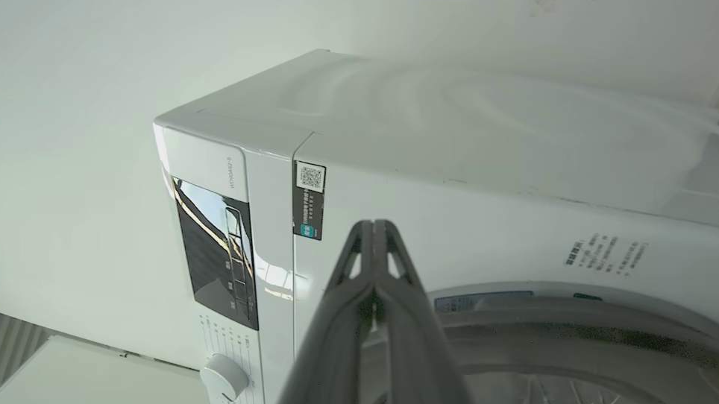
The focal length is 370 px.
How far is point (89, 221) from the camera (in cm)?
124.0
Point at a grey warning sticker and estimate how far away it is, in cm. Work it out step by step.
Location: (608, 253)
Endpoints: (571, 247), (641, 259)
Size in pixels = sqrt((641 - 571)**2 + (259 - 247)**2) = 71 px
Physical size ~ 5.1 cm
Depth = focal length * physical size / size in pixels = 370 * 5.1 / 71 = 26.6 cm
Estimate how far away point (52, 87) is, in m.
1.017
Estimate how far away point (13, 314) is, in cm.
165.7
